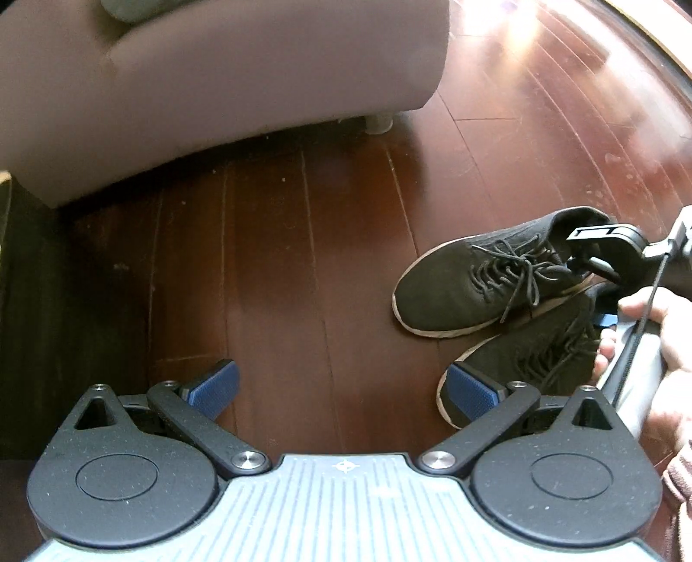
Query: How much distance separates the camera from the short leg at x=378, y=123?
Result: Close to 38.7 cm.
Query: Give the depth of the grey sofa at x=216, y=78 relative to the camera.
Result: About 25.3 cm from the camera.
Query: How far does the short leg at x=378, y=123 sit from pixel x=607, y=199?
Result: Around 35.5 cm, point to point.
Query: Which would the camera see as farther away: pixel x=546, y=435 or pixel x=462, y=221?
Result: Pixel x=462, y=221 is more distant.
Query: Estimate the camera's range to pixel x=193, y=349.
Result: Approximately 35.0 cm.
